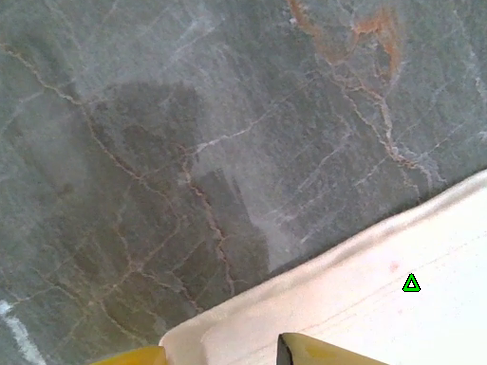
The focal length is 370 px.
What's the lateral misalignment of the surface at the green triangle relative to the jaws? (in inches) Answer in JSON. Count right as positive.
{"right_in": 2.4}
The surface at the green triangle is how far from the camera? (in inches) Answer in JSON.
{"answer_in": 4.7}
